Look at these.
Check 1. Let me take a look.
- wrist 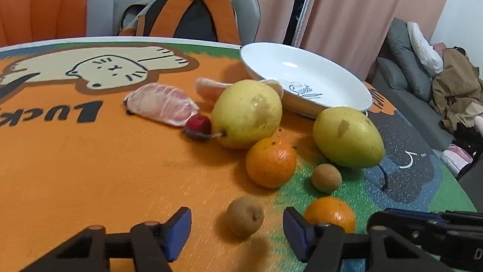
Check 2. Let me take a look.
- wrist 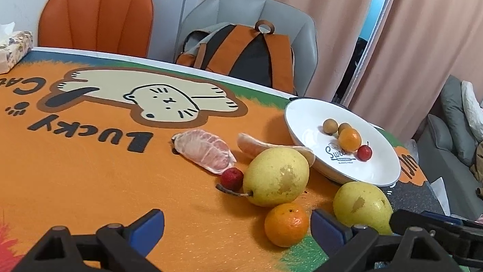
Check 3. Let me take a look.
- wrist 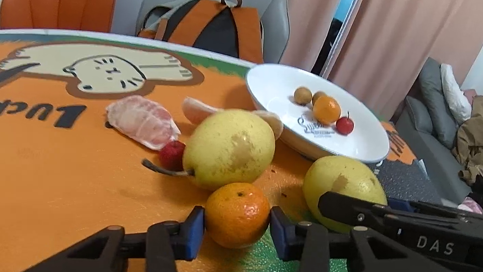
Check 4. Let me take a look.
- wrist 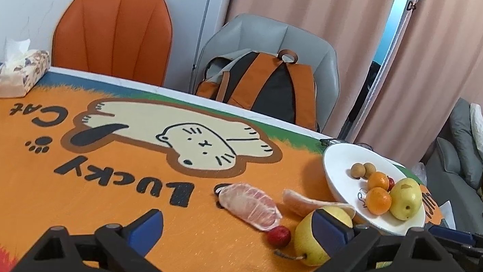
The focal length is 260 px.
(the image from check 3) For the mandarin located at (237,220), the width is 0.036 m.
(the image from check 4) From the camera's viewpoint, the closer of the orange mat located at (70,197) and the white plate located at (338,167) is the orange mat.
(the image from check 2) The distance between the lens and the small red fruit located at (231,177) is 0.269 m.
